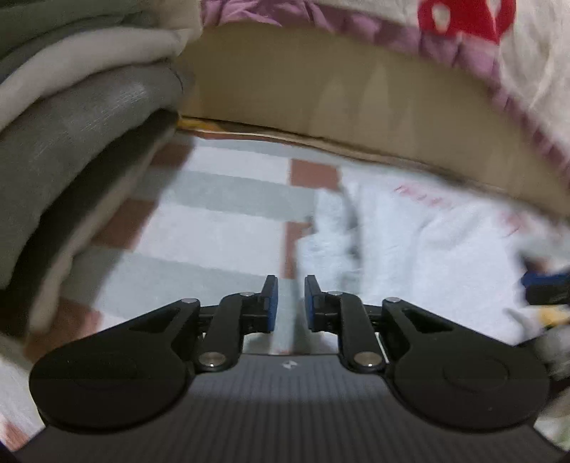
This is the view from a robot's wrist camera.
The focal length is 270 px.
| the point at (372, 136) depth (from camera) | 423mm |
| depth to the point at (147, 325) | 76mm |
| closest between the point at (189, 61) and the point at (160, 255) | the point at (160, 255) |
